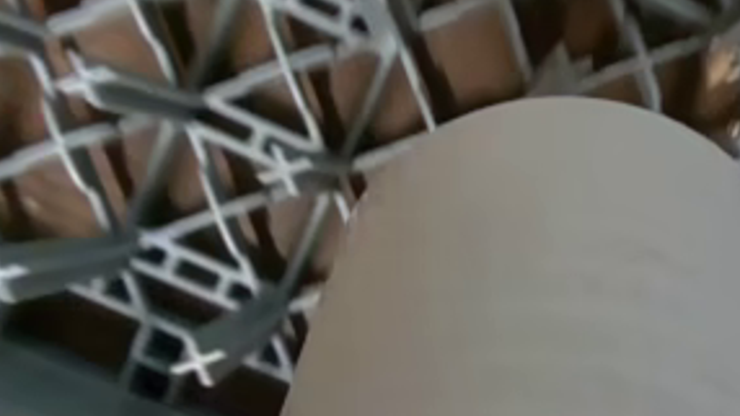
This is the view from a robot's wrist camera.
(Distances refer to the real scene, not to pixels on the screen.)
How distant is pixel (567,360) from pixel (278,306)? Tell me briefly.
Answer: The distance is about 22.3 cm.
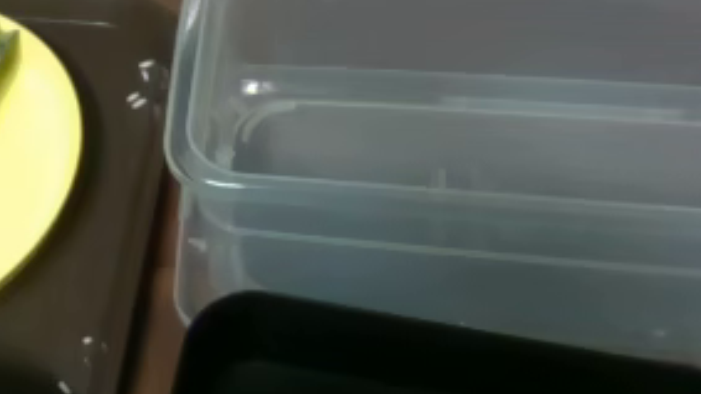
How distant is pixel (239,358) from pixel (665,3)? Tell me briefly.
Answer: The distance is about 21.3 cm.
